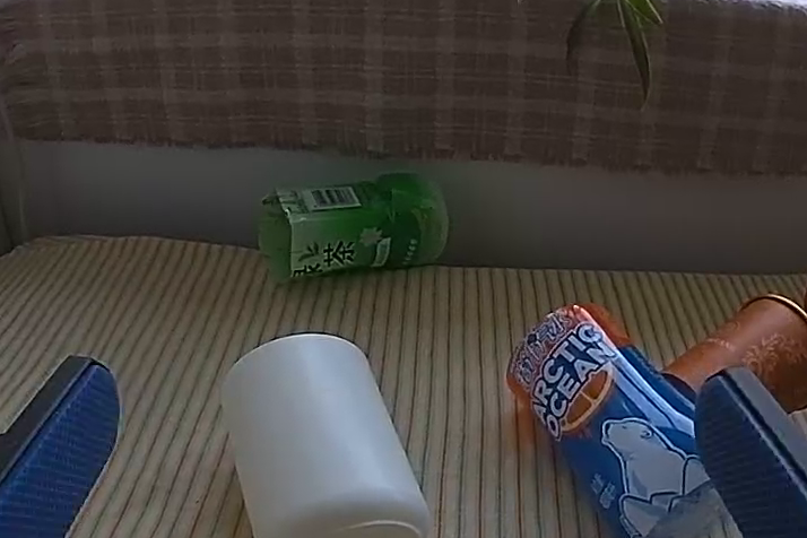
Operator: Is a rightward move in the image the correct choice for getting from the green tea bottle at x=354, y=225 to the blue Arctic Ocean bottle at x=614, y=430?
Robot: yes
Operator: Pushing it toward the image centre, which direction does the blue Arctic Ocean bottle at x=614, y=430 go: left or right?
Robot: left
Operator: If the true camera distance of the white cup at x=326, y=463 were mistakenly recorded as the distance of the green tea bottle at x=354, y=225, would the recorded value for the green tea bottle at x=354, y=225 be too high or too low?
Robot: too low
